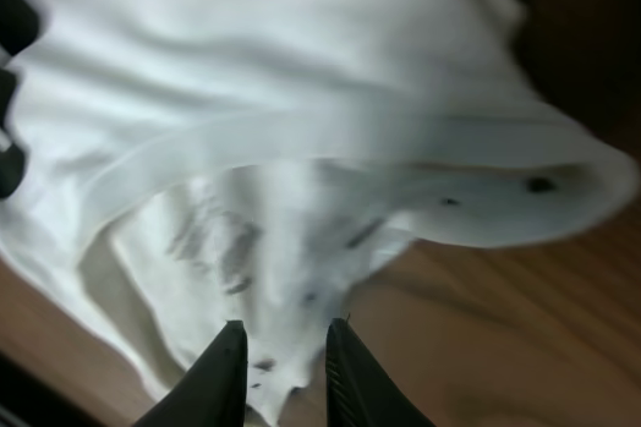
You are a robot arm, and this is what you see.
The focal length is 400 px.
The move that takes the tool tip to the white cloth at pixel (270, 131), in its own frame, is 0.7 centimeters left, 3.5 centimeters up and 7.3 centimeters forward.
